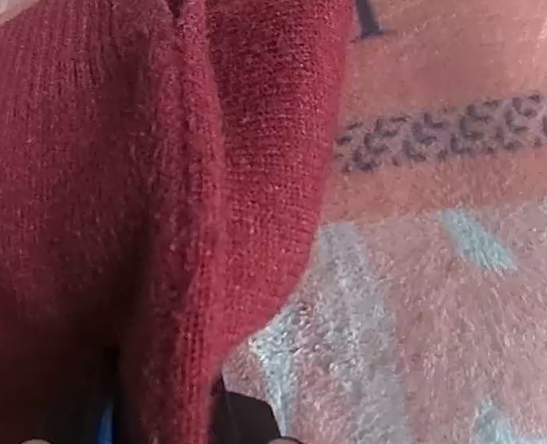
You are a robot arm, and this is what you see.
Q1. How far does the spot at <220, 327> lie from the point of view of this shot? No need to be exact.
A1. 10 centimetres.

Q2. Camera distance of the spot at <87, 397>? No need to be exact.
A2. 9 centimetres.

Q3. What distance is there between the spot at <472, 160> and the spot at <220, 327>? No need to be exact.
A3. 8 centimetres.

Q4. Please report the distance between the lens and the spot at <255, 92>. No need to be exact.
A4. 11 centimetres.

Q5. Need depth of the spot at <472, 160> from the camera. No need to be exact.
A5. 12 centimetres.

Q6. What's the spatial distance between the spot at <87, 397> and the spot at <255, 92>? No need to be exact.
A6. 8 centimetres.

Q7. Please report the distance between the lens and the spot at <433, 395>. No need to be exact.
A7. 11 centimetres.

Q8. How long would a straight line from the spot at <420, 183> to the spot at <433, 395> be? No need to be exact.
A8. 5 centimetres.

